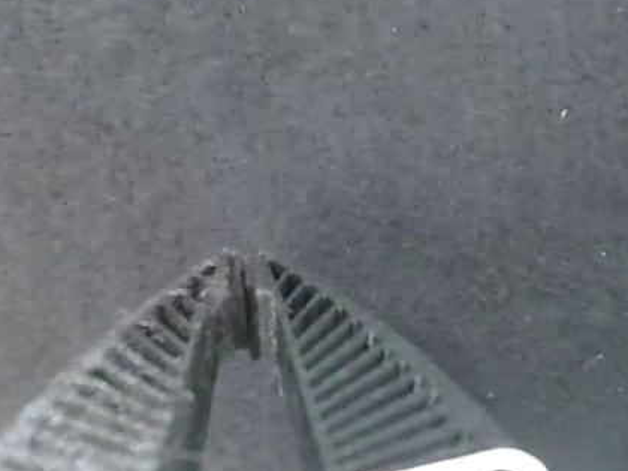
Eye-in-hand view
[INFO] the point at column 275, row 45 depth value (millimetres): 145
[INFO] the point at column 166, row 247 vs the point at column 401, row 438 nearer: point at column 401, row 438
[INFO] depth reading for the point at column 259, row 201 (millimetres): 144
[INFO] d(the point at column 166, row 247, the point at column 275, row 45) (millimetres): 50
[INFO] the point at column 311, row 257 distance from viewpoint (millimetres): 144
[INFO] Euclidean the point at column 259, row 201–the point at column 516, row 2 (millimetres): 71
